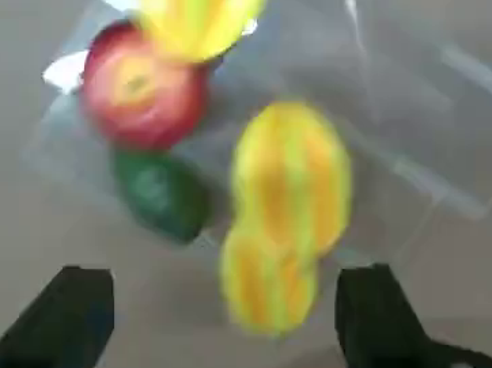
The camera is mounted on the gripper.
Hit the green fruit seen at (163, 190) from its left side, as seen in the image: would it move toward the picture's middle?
Yes.

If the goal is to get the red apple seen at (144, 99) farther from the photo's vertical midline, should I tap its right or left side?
Right.

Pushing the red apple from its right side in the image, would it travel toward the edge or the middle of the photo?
The edge.

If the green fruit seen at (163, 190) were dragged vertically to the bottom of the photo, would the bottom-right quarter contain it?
No.

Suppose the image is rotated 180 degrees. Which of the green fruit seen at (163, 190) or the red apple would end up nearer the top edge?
The green fruit.

